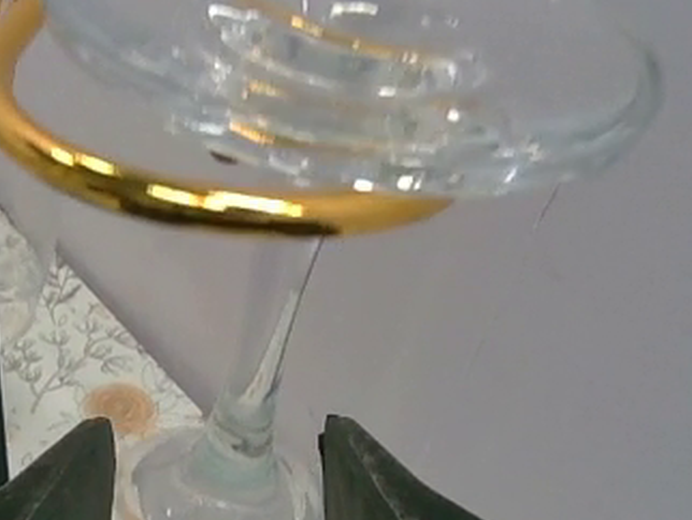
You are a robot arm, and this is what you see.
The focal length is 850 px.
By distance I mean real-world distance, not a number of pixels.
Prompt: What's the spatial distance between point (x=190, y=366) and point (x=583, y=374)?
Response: roughly 0.240 m

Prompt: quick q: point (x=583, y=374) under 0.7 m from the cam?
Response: Yep

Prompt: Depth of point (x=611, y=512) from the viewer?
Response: 0.312 m, roughly.

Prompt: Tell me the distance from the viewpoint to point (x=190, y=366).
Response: Maybe 0.475 m.

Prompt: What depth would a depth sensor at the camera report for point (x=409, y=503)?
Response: About 0.101 m.

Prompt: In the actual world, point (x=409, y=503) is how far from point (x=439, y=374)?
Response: I'd say 0.257 m.

